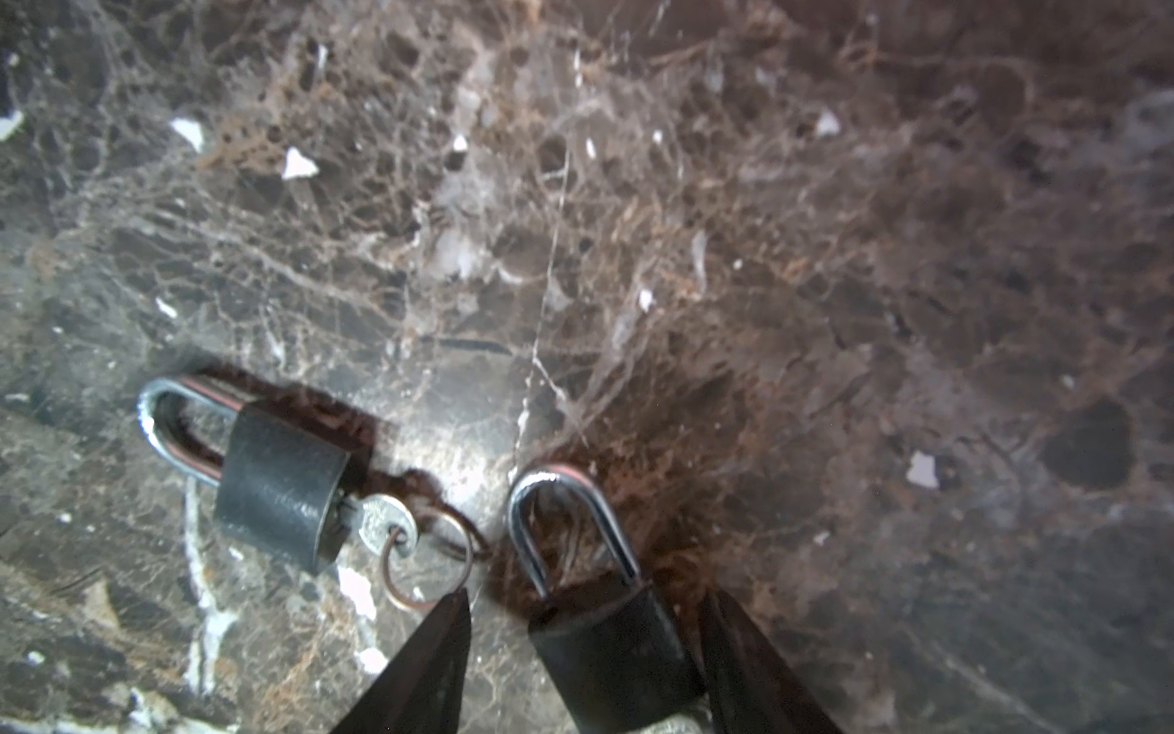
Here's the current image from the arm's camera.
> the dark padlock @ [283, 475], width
2.9 cm.
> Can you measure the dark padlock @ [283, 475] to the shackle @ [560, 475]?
6.2 cm.
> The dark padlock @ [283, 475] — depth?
9.2 cm.
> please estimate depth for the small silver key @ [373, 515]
9.7 cm.
